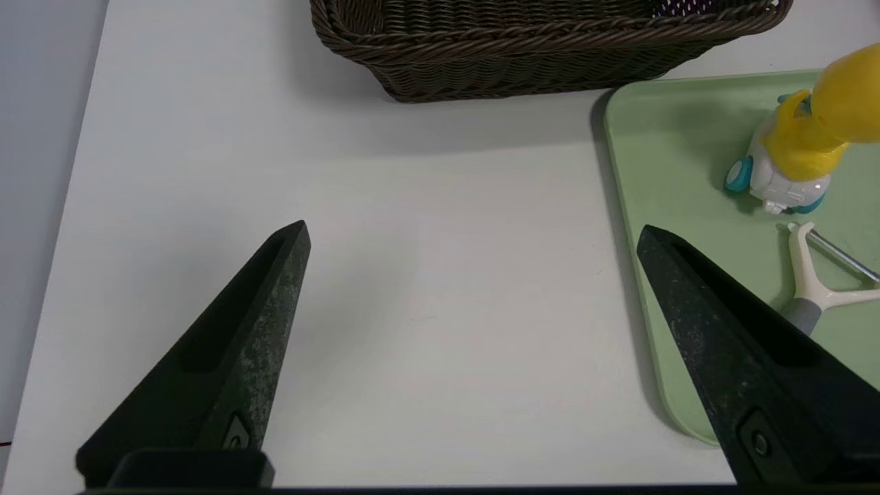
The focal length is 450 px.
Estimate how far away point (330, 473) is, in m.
0.278
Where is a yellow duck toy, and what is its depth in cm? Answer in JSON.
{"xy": [820, 121], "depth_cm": 25.8}
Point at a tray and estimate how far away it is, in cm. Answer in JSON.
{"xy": [679, 122], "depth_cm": 35.1}
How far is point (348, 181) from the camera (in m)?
0.345
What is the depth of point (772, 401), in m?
0.074
